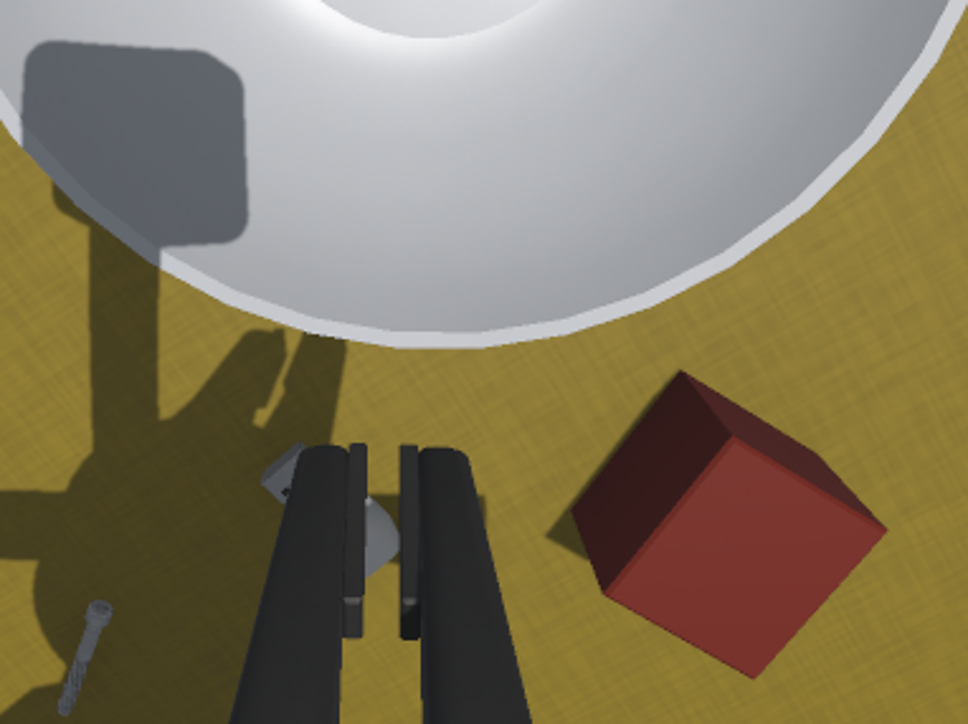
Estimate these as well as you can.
Tell me which way, left or right, the TCP should go for the bolt at pixel (84, 654).
Answer:
Left.
Along the gripper's axis, how far is the bowl at pixel (449, 36) ahead of the jaws?
Answer:
10.1 cm.
Is the block at pixel (720, 527) on the gripper's right or left side?
Answer:
Right.
I need the approach-axis distance from the fingertips to the bolt at pixel (84, 654).
Answer:
4.9 cm.
After going 2 cm forward, am I still short of the block at pixel (720, 527)?
Answer:
Yep.
Is the bowl at pixel (449, 36) located at the right of the gripper, in this picture?
Answer:
Yep.
